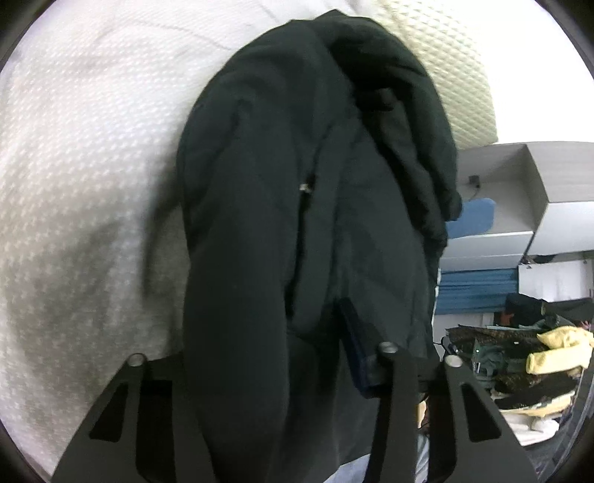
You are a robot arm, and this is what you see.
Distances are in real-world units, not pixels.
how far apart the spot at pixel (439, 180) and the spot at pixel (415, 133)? roughly 0.096 meters
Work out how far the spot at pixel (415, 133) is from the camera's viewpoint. roughly 0.204 meters
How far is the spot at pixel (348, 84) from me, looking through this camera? roughly 0.181 meters
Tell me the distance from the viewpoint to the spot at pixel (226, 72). roughly 0.089 meters
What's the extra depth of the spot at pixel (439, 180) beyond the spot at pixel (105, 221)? roughly 0.185 meters
